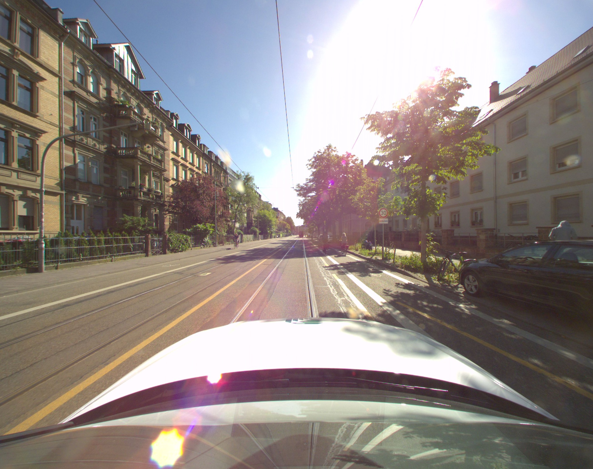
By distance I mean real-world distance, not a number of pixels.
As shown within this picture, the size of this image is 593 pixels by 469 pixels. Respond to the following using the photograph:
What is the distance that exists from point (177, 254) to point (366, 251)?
15.0 metres

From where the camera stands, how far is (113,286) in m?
6.75

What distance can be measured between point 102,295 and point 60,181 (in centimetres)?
1623

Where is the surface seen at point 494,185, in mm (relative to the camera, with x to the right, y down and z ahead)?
(15258, -3686, 17423)

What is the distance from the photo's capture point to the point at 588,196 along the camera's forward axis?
38.5 feet

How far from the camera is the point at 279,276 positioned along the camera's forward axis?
8.15 metres

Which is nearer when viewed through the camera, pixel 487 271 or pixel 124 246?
pixel 487 271

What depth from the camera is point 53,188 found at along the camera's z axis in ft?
49.0

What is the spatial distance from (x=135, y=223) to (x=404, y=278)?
1976 centimetres

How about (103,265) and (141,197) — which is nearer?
(103,265)

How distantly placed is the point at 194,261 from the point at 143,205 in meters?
14.0

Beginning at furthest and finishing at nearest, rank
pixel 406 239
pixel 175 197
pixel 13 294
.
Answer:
pixel 175 197 > pixel 406 239 > pixel 13 294

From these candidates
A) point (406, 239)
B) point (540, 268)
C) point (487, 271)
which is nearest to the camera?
point (540, 268)

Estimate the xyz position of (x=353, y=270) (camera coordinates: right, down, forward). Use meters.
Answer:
(2.26, 1.57, 9.50)

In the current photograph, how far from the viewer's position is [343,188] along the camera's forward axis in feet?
92.9

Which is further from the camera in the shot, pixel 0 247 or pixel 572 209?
pixel 572 209

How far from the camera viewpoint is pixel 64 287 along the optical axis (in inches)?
272

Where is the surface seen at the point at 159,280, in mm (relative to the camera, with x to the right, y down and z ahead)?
(-4748, 1579, 7459)

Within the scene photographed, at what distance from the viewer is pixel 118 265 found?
11.5 metres

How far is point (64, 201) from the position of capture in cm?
1571

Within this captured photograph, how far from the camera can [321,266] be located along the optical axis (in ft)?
34.3

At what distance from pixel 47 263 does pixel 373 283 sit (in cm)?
1354

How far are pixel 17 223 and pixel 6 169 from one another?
119 inches
